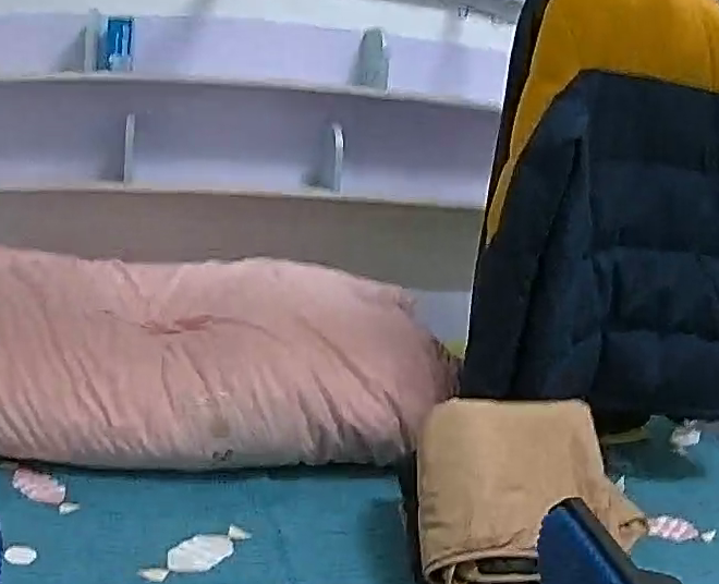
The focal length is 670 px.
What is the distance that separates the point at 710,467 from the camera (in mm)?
1180

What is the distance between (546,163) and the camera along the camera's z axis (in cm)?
86.4

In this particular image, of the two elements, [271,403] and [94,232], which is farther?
[94,232]

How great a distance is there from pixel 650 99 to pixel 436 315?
90.1cm

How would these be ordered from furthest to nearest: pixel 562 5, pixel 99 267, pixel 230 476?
pixel 99 267, pixel 230 476, pixel 562 5

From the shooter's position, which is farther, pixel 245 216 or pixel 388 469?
pixel 245 216

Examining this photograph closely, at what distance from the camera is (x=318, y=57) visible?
1.54 m

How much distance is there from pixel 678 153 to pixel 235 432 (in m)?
0.82

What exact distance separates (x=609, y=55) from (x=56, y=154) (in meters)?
1.16

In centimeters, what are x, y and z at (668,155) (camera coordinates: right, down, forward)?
(49.4, -21.6, 97.2)

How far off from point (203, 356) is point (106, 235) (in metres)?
0.60

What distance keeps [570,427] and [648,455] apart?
19.25 inches

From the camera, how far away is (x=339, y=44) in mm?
1554

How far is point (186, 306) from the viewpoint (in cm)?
115.6

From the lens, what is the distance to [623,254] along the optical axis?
100.1 centimetres

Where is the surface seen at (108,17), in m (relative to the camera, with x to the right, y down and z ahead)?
(-0.539, -0.617, 1.329)

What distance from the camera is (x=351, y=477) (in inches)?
42.27

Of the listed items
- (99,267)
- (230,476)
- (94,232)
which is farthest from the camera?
(94,232)

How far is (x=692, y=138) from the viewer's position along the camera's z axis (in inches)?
38.14

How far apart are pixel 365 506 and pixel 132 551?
36.5 centimetres

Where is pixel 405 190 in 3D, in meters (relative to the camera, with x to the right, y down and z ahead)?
(0.115, -0.247, 1.626)

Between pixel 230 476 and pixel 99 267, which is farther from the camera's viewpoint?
pixel 99 267

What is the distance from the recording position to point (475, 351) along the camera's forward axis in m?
0.99
